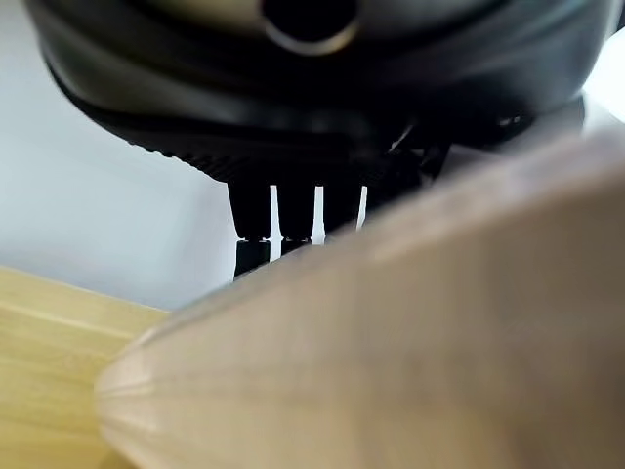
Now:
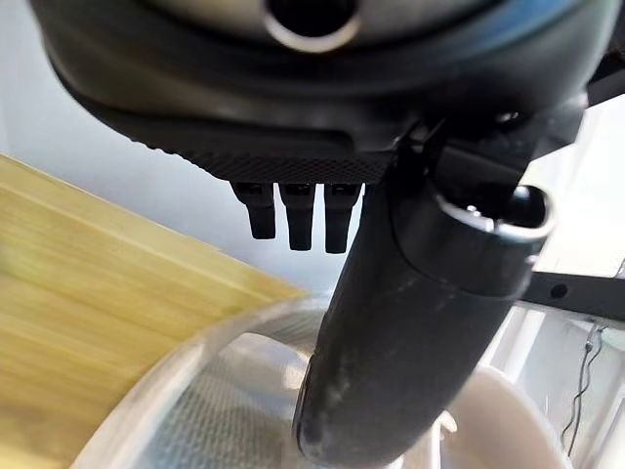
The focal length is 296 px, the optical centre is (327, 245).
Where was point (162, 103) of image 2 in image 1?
on the gripper
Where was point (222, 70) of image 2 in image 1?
on the gripper
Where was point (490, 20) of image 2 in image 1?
on the gripper
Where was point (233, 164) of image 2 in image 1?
on the gripper
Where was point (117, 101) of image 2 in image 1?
on the gripper
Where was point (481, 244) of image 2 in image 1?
moved
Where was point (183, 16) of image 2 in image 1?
on the gripper
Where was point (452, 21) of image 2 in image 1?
on the gripper
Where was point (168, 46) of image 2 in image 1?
on the gripper
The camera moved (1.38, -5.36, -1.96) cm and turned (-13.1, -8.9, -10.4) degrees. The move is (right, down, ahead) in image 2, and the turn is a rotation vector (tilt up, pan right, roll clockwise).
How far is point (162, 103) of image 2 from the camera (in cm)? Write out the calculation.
In image 1: it moves with the camera, so can't triangulate
Depth by eye ≈ 5.1 cm
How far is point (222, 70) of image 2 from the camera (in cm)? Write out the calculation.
In image 1: it moves with the camera, so can't triangulate
Depth by eye ≈ 4.7 cm
